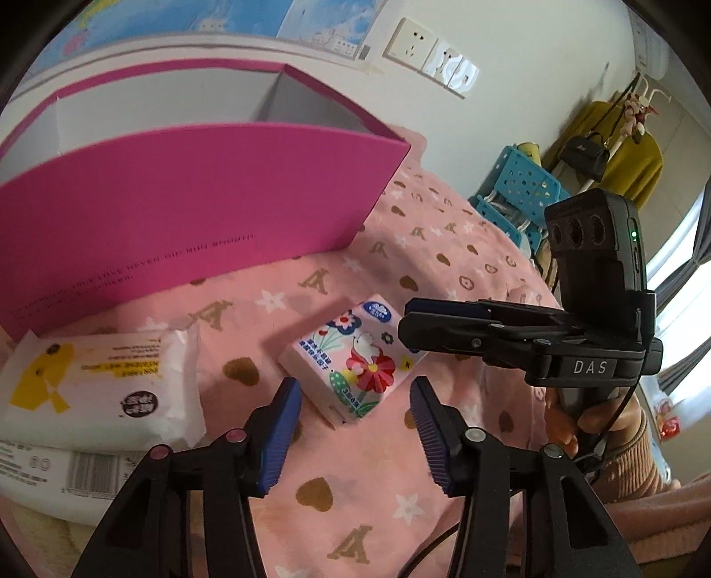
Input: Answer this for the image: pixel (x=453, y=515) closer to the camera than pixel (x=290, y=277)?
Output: Yes
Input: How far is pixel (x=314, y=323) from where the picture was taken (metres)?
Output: Approximately 0.176 metres
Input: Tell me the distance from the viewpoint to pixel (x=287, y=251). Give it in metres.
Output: Approximately 0.191 metres
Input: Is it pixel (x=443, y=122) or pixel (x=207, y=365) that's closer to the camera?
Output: Pixel (x=207, y=365)
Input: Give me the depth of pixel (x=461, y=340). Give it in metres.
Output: Approximately 0.129 metres
